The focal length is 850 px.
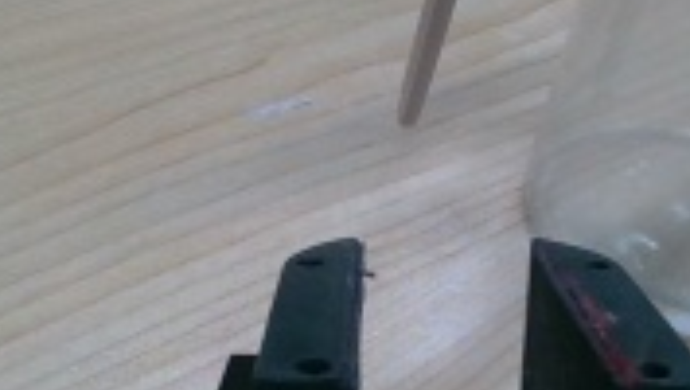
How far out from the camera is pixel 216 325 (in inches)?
6.37

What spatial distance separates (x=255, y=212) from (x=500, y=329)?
59 mm

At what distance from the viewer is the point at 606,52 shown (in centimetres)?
15.8

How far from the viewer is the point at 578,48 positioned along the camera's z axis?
0.169m

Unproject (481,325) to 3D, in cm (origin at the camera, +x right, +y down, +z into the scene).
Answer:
(2.7, 2.6, 16.8)

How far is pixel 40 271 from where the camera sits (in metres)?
0.168

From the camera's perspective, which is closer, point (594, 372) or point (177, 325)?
point (594, 372)

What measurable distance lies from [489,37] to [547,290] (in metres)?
0.170

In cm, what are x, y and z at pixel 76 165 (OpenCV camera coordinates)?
(-6.0, -0.6, 19.2)

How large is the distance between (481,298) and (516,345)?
0.52 inches

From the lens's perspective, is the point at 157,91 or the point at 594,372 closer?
the point at 594,372

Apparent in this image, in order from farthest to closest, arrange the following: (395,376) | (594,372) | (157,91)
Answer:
(157,91) → (395,376) → (594,372)

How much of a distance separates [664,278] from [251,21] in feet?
0.451

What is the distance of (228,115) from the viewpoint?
0.212m

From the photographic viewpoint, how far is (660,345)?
0.077 meters

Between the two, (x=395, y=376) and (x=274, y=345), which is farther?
(x=395, y=376)

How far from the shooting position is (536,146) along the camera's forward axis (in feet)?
0.625

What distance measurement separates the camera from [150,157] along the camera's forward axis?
0.645 feet

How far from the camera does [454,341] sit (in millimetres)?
164

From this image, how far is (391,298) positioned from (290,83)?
0.077m

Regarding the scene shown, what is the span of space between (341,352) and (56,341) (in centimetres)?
9.4

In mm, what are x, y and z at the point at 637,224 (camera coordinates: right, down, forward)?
(56, 6, 162)

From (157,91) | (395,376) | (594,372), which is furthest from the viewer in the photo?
(157,91)
